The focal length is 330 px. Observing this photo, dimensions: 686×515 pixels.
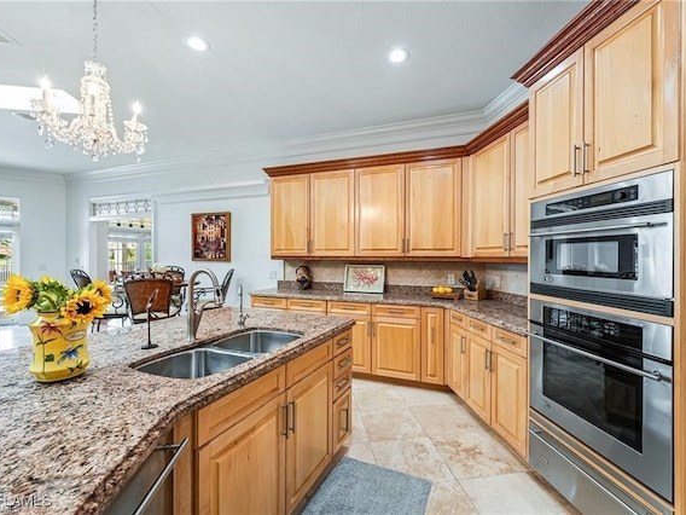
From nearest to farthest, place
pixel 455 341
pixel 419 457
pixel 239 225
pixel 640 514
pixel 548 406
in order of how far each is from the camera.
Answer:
pixel 640 514 < pixel 548 406 < pixel 419 457 < pixel 455 341 < pixel 239 225

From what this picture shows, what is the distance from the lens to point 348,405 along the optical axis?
2282 mm

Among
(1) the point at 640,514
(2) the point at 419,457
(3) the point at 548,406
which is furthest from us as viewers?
(2) the point at 419,457

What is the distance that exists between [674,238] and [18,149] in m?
7.69

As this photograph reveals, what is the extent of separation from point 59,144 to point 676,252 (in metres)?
6.95

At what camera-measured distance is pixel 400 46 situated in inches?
99.2

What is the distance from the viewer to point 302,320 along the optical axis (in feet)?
7.22

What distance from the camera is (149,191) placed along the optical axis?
5986mm

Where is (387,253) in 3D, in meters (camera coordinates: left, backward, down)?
(-0.50, -3.76, -0.05)

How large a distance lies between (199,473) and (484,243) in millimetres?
2797

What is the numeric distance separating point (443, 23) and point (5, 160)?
7.49 metres

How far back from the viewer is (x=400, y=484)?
201cm

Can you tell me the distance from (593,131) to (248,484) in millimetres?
2197

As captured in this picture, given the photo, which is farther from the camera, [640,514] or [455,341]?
[455,341]

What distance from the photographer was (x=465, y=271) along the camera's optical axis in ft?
12.0

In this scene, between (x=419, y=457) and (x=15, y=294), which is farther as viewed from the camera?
(x=419, y=457)

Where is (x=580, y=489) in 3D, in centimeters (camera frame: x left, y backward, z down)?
(-118, -162, 115)

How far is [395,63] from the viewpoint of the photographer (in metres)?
2.75

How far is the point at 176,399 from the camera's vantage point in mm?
1035

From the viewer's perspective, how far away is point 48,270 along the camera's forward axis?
6.91m

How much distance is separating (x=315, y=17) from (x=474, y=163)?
1951mm

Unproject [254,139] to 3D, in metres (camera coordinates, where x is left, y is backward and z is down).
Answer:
(1.23, -4.70, -1.64)

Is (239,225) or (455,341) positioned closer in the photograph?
(455,341)
